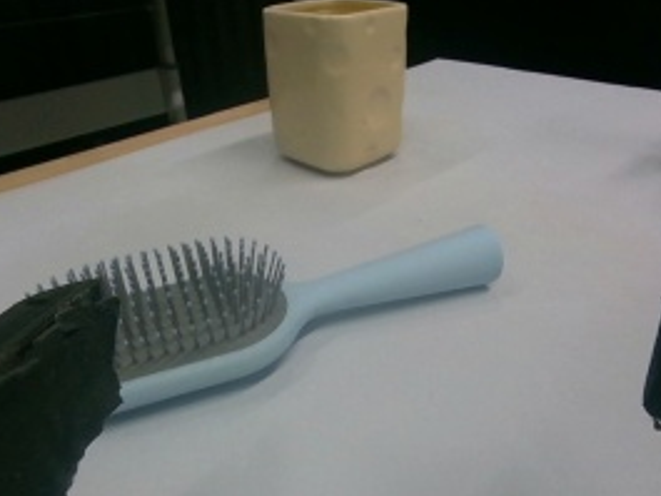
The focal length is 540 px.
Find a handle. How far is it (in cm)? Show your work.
Position in the image: (452, 262)
Edges: (308, 312), (499, 248)
Size in the image = sqrt((499 - 308)**2 + (312 - 248)**2) = 201 px
Actual size ~ 10.0 cm
Depth = focal length * actual size / size in the image = 540 * 10.0 / 201 = 26.9 cm
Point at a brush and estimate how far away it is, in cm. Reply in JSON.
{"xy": [218, 315], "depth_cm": 22.1}
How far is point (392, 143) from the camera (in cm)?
42.2
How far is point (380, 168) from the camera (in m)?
0.421
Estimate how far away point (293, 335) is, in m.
0.235
